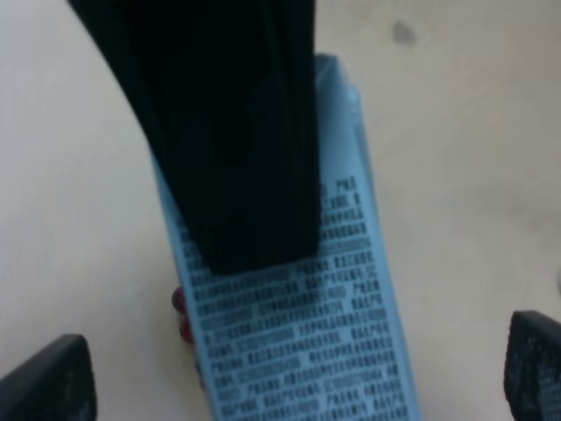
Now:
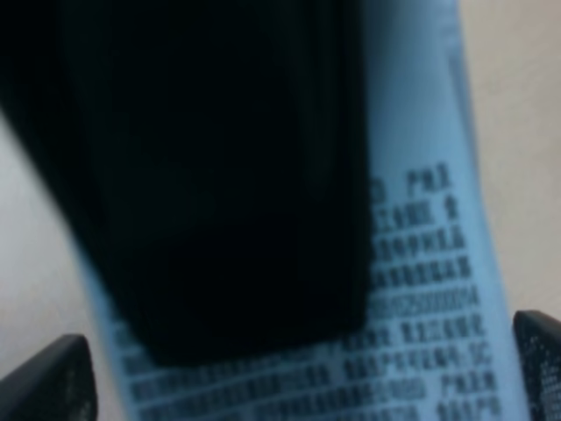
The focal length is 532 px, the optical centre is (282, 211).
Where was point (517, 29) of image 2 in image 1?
[429, 98]
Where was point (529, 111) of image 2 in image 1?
[438, 165]
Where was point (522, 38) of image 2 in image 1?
[433, 106]
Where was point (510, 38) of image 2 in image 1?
[423, 105]
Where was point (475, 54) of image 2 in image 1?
[395, 117]
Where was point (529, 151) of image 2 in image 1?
[438, 197]
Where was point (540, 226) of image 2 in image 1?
[447, 258]
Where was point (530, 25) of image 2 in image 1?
[439, 96]
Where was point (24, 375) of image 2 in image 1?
on the gripper
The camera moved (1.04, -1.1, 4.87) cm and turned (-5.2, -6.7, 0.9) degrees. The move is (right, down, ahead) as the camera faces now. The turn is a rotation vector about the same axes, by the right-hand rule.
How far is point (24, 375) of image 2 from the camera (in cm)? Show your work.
Same point in image 1: it moves with the camera, so can't triangulate
Estimated depth ≈ 9.4 cm
